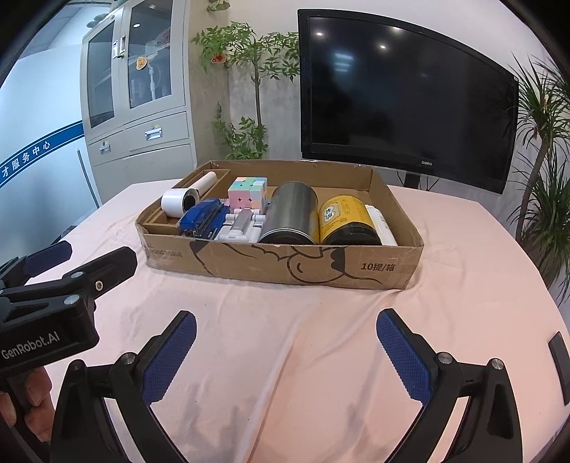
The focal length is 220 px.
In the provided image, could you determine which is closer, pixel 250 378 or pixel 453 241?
pixel 250 378

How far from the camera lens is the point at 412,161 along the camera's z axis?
2.574ft

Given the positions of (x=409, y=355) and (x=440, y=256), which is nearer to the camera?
(x=409, y=355)

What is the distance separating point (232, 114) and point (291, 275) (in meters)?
1.148

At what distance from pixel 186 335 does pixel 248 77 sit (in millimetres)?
1298

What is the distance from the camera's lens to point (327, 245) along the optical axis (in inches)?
10.68

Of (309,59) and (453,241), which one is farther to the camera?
(309,59)

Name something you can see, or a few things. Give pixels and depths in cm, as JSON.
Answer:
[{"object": "yellow jar", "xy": [343, 219], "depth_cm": 29.0}, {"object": "shallow cardboard box", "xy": [285, 266], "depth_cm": 29.6}, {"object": "pastel cube", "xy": [247, 192], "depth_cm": 36.9}, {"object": "steel can", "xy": [292, 213], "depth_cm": 31.0}, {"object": "blue stapler", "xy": [200, 218], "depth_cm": 31.0}, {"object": "white tube", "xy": [383, 224], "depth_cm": 35.3}]

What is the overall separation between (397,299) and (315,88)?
0.821 meters

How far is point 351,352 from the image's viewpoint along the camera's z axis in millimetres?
230

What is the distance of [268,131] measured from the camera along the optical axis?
111.5 cm

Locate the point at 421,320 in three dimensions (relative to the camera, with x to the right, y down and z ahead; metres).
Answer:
(0.192, 0.104, 0.255)

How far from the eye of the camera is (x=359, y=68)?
0.607m

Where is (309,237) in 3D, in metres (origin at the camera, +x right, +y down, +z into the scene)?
(0.031, -0.012, 0.281)

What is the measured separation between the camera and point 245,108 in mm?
1044

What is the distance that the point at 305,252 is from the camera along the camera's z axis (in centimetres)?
27.8

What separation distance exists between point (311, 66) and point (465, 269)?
2.821 ft

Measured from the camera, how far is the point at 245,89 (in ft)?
3.216
